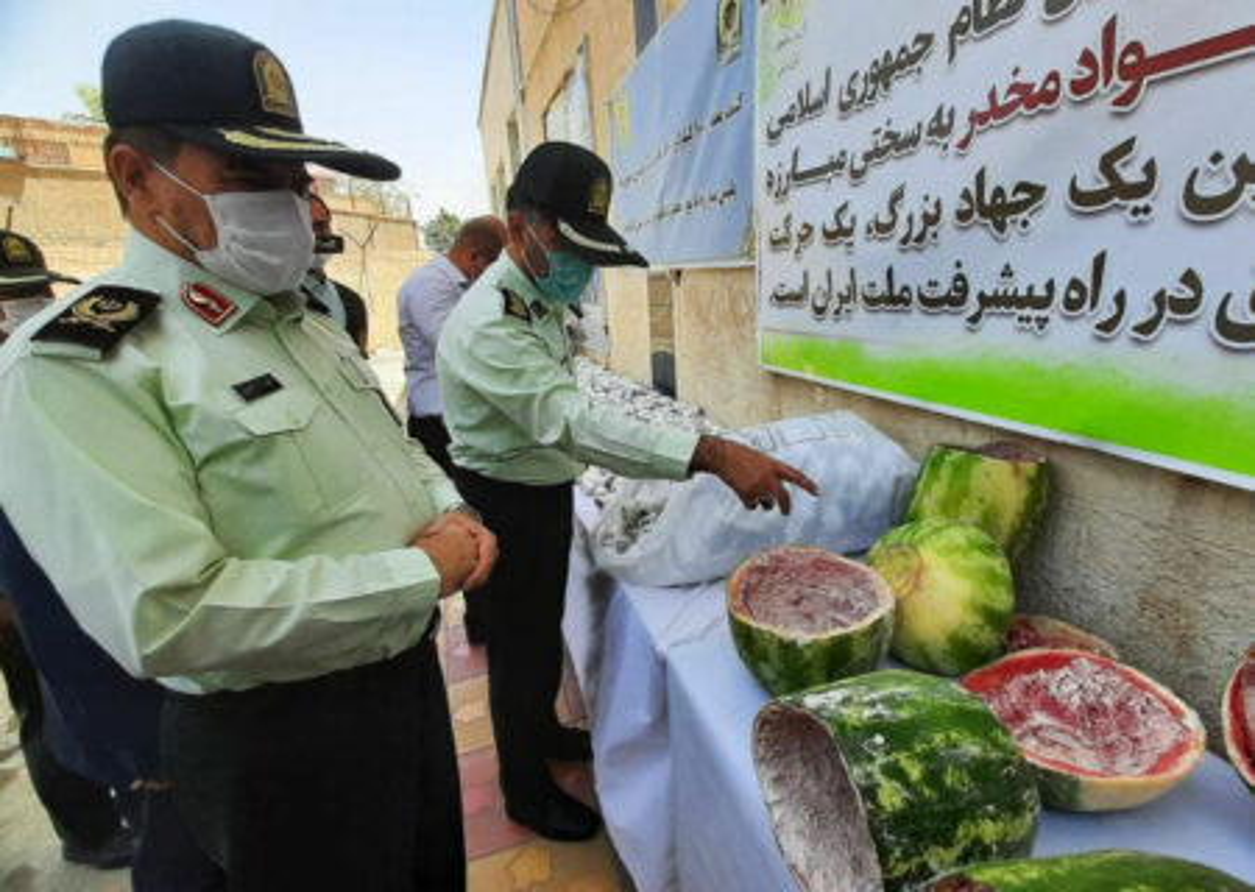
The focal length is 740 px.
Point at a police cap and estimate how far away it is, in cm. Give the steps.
Position in the image: (218, 96)
Edge pixels: (107, 51), (400, 174)
Size in the image = √((400 − 107)² + (174 − 51)²) = 318 px
Real size ≈ 30.5 cm
Distance from the camera = focal length × real size / size in the image = 740 × 30.5 / 318 = 71.0 cm
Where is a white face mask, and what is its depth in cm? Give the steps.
Position in the image: (255, 238)
Edge pixels: (154, 165), (310, 260)
Size in the image = √((310 − 154)² + (260 − 165)²) = 183 px
Real size ≈ 18.9 cm
Distance from the camera = focal length × real size / size in the image = 740 × 18.9 / 183 = 76.4 cm
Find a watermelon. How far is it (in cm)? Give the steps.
Position in the image: (1091, 728)
Edge pixels: (971, 673), (1189, 773)
Size in the image = √((1189 − 971)² + (773 − 673)²) = 240 px
Real size ≈ 24.9 cm
Distance from the camera = focal length × real size / size in the image = 740 × 24.9 / 240 = 76.8 cm
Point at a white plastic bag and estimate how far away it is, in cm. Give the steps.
Position in the image: (734, 531)
Edge pixels: (595, 553), (913, 461)
Size in the image = √((913 − 595)² + (553 − 461)²) = 331 px
Real size ≈ 52.1 cm
Distance from the camera = focal length × real size / size in the image = 740 × 52.1 / 331 = 116.5 cm
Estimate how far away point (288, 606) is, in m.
0.669
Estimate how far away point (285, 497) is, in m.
0.725
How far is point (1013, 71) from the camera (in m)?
0.950
